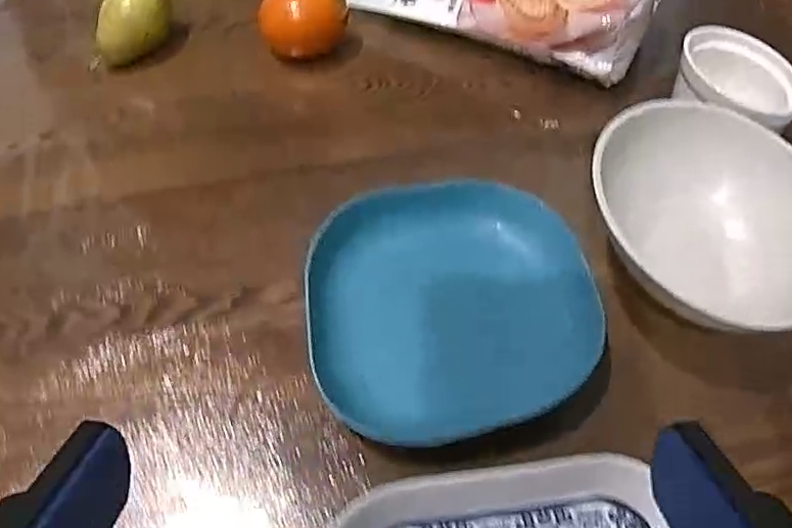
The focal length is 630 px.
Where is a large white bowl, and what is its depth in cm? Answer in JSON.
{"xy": [718, 224], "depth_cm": 32.2}
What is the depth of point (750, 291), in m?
0.300
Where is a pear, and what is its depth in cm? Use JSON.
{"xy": [132, 19], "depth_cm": 39.1}
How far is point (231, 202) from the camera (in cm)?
34.1
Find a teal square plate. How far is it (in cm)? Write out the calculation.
Location: (453, 313)
Edges: (306, 343), (593, 277)
Apparent size = sqrt((593 - 306)**2 + (343 - 277)**2) = 294 px
Actual size ~ 13.5 cm
Distance from the camera = focal length * actual size / apparent size = 630 * 13.5 / 294 = 28.9 cm
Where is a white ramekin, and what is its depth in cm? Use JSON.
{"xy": [744, 78], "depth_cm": 35.8}
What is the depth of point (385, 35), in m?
0.441
